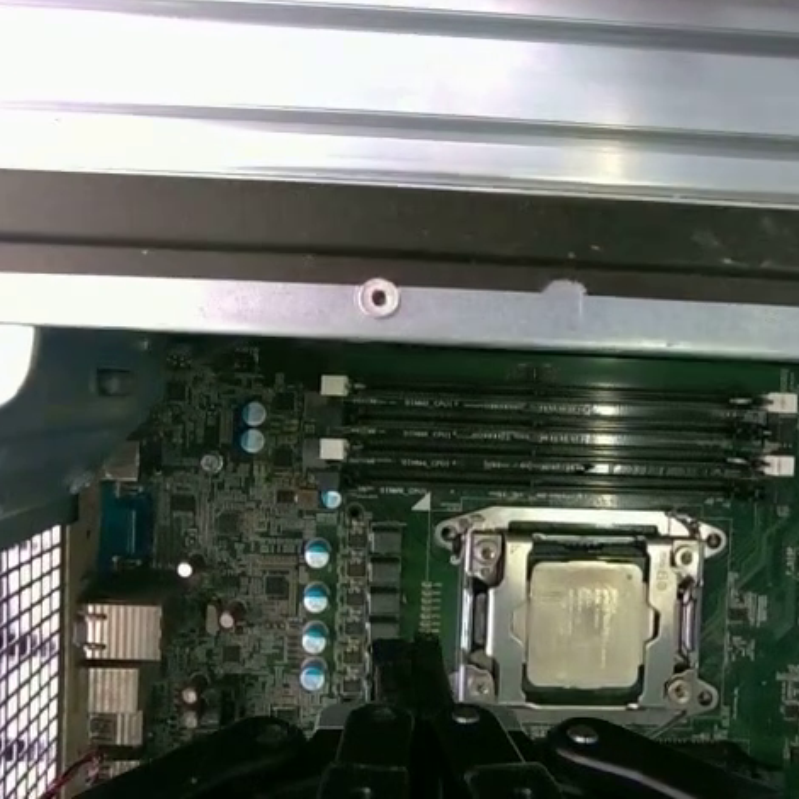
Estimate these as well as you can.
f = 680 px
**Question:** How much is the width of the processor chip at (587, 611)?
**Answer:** 47 mm

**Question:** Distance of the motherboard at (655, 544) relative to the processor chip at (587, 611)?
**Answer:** 32 mm

